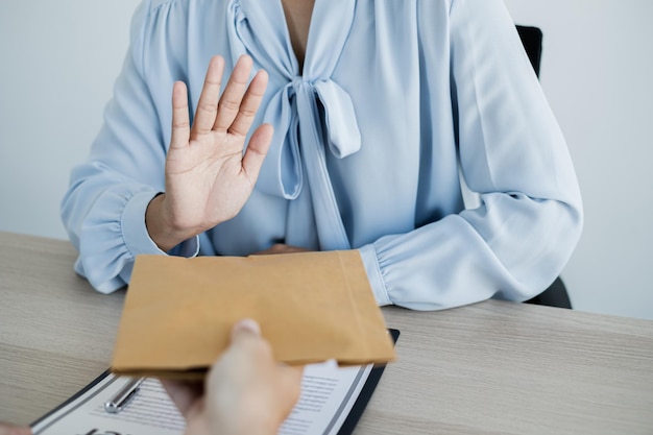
- How long is the brown manila envelope at (260, 292) please?
(A) 1.3 feet
(B) 0.7 feet
- B
- Distance between the black office chair at (535, 58) and the brown manila envelope at (260, 292) please
(A) 4.0 feet
(B) 2.7 feet
- B
- please estimate depth for the brown manila envelope at (260, 292)
(A) 6.2 feet
(B) 3.2 feet
- B
